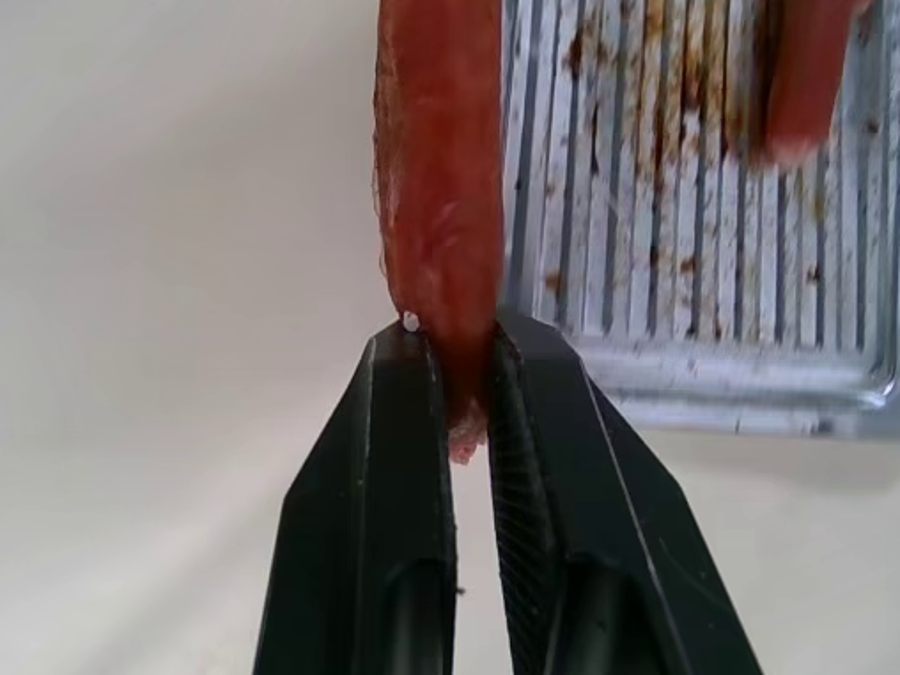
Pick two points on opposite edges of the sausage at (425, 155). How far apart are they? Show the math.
Real size ≈ 1.5 cm
Edge pixels: (376, 155), (500, 155)
Size in the image = 500 - 376 = 124 px
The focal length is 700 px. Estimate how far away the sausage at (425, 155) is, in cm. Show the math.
Depth = focal length × real size / size in the image = 700 × 1.5 / 124 = 8.5 cm
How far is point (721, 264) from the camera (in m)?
0.200
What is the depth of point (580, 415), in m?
0.071
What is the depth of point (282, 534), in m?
0.062
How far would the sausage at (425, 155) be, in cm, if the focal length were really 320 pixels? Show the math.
Depth = focal length × real size / size in the image = 320 × 1.5 / 124 = 3.9 cm
